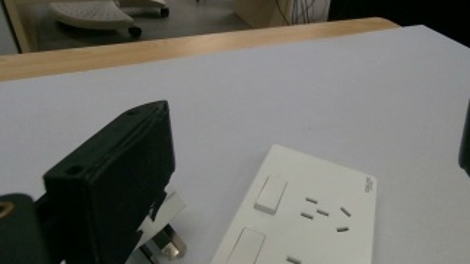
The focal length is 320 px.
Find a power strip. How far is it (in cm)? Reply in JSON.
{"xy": [301, 226], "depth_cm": 19.3}
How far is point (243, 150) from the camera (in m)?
0.274
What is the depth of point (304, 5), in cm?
174.5
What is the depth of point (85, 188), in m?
0.057
